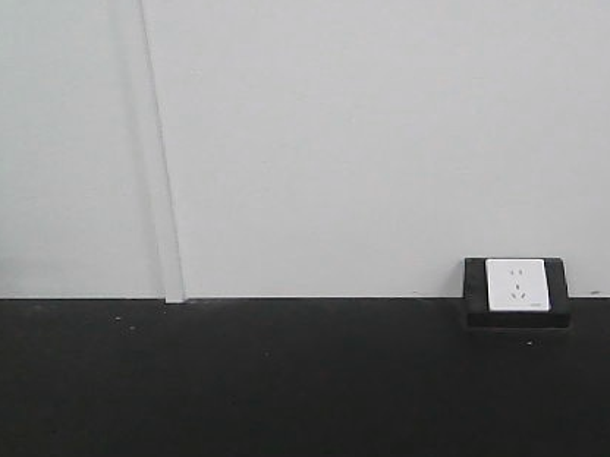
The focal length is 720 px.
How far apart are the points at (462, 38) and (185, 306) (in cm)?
56.1
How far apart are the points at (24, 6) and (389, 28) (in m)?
0.469
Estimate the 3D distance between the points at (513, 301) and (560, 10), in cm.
39.3
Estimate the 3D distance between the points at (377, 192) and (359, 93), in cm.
14.4
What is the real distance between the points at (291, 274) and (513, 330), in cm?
34.4
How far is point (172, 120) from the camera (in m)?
0.991
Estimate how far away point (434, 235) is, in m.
1.067
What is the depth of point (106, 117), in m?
0.994
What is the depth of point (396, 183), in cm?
102.9
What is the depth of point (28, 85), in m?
0.963
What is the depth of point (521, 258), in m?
1.064
